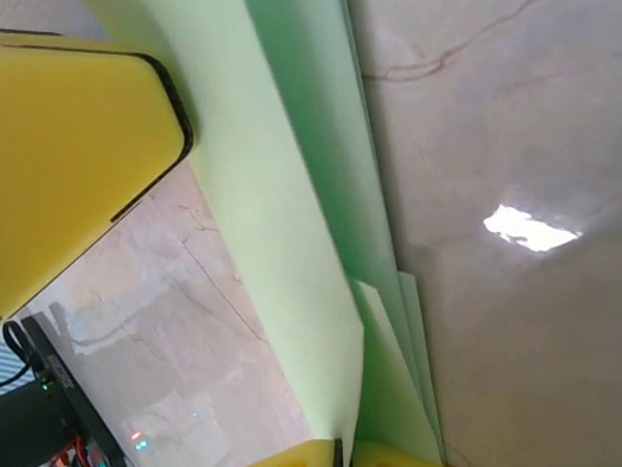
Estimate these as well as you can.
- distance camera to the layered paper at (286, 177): 3 inches
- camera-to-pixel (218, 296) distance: 5 inches
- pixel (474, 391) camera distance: 3 inches
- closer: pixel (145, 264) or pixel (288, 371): pixel (288, 371)
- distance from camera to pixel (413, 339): 3 inches
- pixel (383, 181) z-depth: 3 inches
